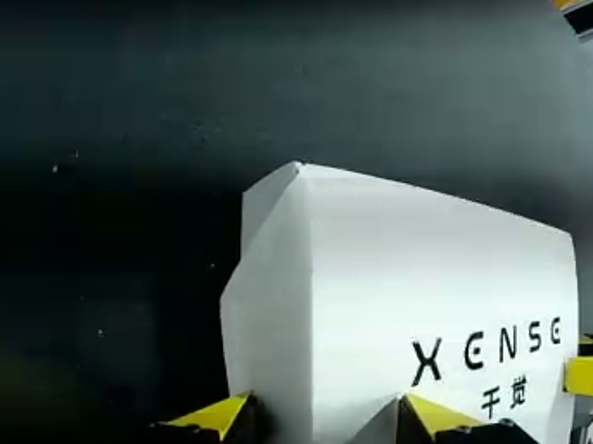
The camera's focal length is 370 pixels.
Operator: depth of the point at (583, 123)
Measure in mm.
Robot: around 375 mm
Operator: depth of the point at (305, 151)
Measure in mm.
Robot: around 151 mm
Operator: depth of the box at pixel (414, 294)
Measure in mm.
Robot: around 112 mm
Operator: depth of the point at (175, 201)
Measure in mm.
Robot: around 123 mm
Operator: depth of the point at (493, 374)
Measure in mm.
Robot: around 126 mm
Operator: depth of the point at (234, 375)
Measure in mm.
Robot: around 114 mm
